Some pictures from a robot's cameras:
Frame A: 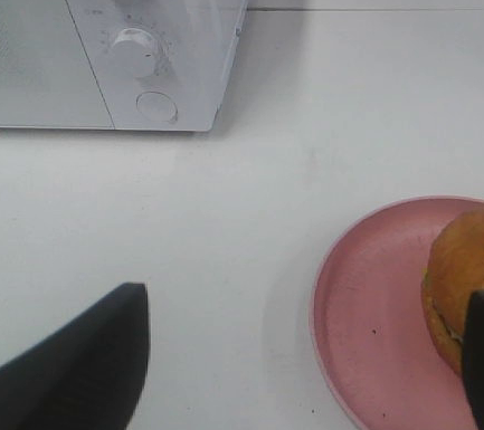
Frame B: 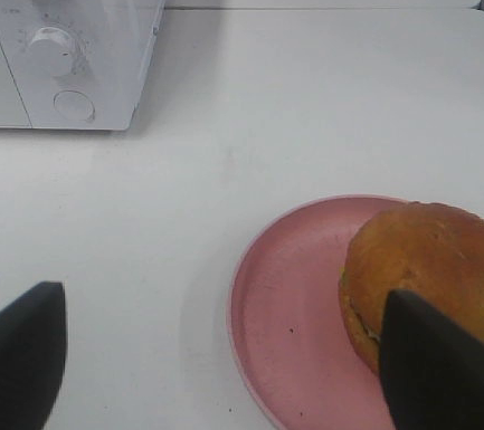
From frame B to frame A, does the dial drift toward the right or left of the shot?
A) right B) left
A)
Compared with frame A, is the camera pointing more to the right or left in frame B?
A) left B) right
B)
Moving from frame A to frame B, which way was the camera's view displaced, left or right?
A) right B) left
A)
